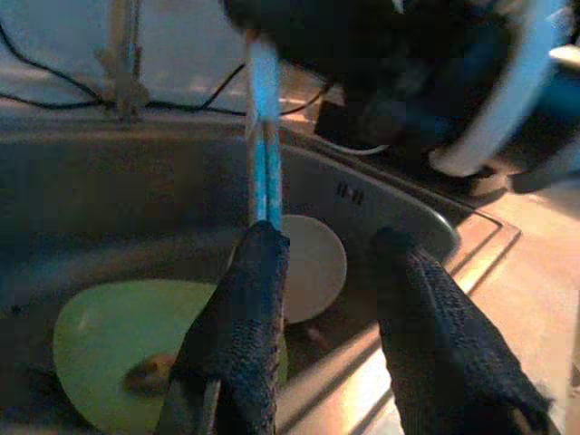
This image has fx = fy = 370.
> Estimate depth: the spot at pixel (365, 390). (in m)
Around 0.170 m.
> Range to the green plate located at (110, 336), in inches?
Depth: 13.6 in.
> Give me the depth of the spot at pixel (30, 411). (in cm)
It's roughly 28.3 cm from the lens.
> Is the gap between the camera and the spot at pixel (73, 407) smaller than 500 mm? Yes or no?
yes
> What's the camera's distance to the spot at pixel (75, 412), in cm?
About 29.0 cm.
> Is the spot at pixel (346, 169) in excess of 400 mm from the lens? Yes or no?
yes
